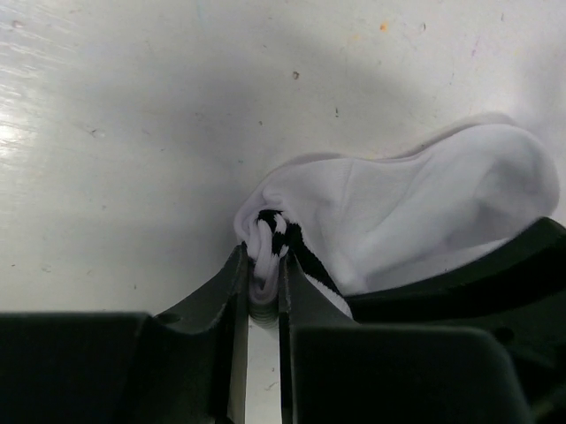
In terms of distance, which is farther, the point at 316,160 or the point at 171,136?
the point at 316,160

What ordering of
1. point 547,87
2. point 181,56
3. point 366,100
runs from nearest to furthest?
point 181,56 < point 366,100 < point 547,87

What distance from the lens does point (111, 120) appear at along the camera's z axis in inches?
4.51

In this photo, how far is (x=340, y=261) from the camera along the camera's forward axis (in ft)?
0.61

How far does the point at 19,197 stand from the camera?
0.11 m

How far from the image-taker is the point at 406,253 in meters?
0.20

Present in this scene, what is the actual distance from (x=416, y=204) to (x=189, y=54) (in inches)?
5.59

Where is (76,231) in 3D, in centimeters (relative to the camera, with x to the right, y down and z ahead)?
(-7.5, 0.6, 12.5)

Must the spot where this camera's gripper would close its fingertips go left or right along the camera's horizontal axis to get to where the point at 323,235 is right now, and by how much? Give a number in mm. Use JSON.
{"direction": "right", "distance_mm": 26}

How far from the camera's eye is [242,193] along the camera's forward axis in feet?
0.48

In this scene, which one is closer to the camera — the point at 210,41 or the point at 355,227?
the point at 210,41

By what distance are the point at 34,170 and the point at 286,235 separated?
0.09 metres

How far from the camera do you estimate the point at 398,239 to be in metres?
0.20

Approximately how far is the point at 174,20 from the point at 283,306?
95 mm

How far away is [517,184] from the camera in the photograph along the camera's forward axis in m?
0.21

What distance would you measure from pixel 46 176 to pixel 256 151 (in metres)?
0.07

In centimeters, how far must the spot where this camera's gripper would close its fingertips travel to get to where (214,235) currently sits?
2.5

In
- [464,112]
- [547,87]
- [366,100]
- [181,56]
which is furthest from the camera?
[547,87]

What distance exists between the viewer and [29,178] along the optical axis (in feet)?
0.37

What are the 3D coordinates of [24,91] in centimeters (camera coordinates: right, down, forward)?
(-7.6, -3.7, 10.2)

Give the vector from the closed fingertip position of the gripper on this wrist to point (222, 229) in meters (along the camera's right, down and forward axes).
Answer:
(-0.020, -0.011, 0.001)

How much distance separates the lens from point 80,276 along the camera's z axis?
13.3 cm

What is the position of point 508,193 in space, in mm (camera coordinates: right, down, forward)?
(140, -13, 211)

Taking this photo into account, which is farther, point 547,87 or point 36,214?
point 547,87

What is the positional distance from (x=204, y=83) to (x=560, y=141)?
24.2 cm

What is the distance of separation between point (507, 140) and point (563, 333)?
0.12 metres

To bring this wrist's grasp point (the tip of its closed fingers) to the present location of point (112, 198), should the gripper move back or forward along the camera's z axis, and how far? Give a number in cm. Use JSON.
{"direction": "back", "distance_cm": 2.4}
